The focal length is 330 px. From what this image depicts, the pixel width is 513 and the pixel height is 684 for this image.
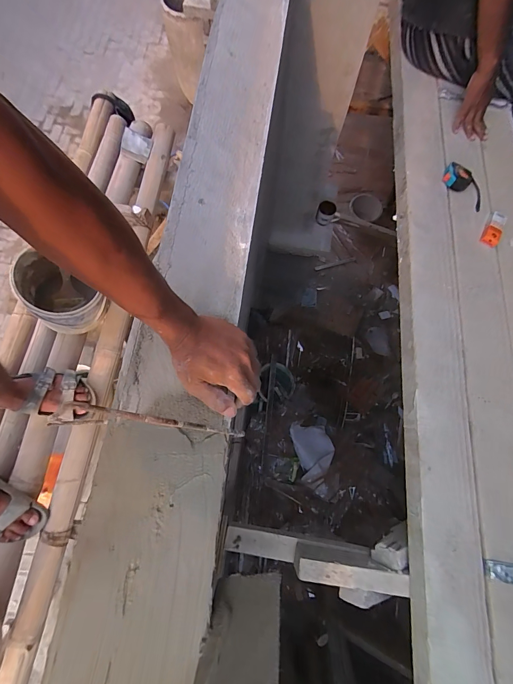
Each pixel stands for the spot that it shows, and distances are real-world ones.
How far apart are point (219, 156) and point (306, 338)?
1643mm

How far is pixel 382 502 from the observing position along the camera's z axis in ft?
5.594

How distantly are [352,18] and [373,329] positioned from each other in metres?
1.515

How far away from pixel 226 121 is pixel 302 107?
19.04 inches

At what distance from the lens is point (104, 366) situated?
2.793 feet

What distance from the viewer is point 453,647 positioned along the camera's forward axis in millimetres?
581

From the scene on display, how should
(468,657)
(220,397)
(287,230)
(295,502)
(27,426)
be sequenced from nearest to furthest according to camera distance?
(220,397) < (468,657) < (27,426) < (287,230) < (295,502)

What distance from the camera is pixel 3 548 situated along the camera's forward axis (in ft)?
2.380

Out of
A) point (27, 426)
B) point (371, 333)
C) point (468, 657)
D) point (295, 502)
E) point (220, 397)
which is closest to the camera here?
point (220, 397)

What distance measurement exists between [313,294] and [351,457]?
1021mm

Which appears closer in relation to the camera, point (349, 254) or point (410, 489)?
point (410, 489)

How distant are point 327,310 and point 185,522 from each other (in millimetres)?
1889

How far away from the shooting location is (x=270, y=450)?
1.785m

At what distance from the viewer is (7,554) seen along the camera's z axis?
28.54 inches

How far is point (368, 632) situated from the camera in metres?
1.413

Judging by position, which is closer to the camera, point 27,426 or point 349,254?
point 27,426

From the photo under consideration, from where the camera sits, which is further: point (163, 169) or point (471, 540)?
point (163, 169)

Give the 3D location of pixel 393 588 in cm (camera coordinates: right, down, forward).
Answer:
(27.2, 48.8, 65.2)

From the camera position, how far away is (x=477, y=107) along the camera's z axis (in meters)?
0.870

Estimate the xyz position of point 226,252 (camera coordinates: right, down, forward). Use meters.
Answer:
(-0.041, -0.123, 0.453)

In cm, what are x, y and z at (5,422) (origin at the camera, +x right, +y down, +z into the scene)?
(-60.3, 19.5, 79.2)

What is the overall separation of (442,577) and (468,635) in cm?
9.5

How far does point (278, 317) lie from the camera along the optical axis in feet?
6.842
